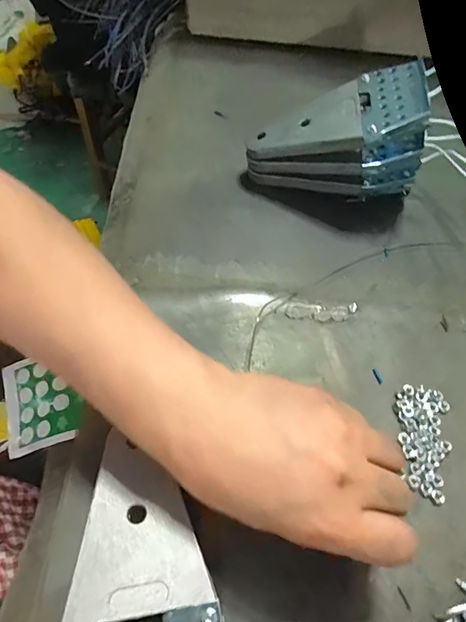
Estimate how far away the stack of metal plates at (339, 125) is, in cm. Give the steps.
Endpoints: (246, 144), (424, 143)
Physical size ≈ 14.8 cm
Size in pixels = sqrt((424 - 246)^2 + (144 - 143)^2) = 178 px
Focal length ≈ 420 px
Depth = focal length * physical size / size in pixels = 420 * 14.8 / 178 = 34.9 cm
